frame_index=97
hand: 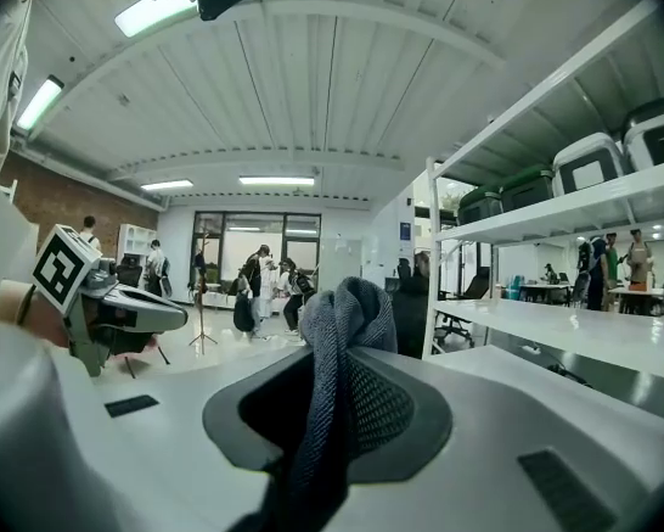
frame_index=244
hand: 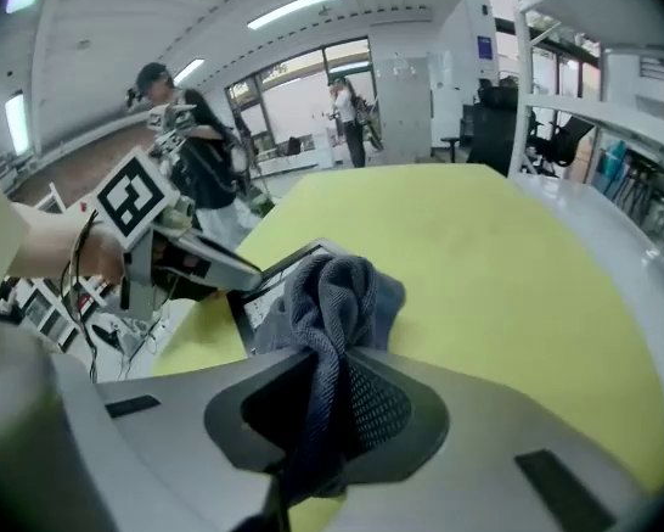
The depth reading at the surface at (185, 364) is 0.6ft.
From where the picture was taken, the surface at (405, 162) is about 10.0ft away.
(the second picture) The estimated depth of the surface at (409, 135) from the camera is 8.9ft.
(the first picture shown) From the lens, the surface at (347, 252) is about 12.9ft away.
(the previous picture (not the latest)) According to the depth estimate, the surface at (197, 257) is 6.8ft from the camera.
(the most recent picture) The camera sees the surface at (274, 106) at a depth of 10.7ft.
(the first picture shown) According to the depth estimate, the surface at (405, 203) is 14.5ft from the camera.
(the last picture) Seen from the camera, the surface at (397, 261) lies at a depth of 0.8ft.
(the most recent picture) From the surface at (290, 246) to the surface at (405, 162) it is 11.9ft.
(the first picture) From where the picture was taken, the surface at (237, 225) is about 14.1ft away.
